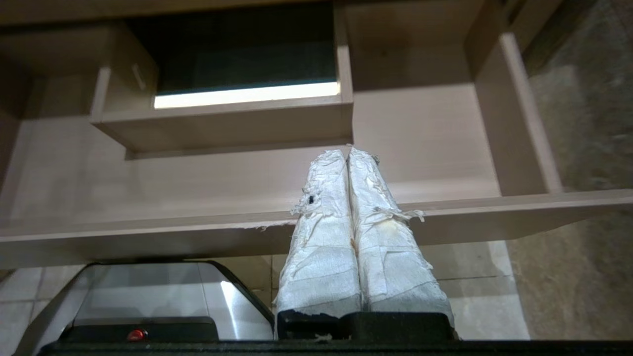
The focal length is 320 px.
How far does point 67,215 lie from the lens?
57.2cm

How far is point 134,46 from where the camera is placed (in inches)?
23.67

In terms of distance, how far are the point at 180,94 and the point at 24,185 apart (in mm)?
340

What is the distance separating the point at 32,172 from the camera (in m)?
0.606

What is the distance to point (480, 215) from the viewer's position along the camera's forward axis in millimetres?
332

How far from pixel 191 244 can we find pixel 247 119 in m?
0.214

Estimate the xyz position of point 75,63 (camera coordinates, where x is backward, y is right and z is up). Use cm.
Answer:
(-63.9, -49.8, 23.8)

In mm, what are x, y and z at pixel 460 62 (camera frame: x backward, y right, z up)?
(-622, 279, 231)

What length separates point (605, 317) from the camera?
48.8 cm

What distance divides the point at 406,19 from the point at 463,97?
0.178 metres

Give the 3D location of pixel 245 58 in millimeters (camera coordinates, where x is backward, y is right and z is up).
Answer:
(-714, -167, 274)

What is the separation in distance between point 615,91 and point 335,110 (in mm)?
395

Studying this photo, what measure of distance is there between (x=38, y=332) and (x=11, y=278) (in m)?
0.406

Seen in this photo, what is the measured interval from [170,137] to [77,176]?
0.219m

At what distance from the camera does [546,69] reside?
57.0cm

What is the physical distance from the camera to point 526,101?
0.459m

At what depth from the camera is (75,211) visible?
572mm

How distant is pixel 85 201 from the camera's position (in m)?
0.577
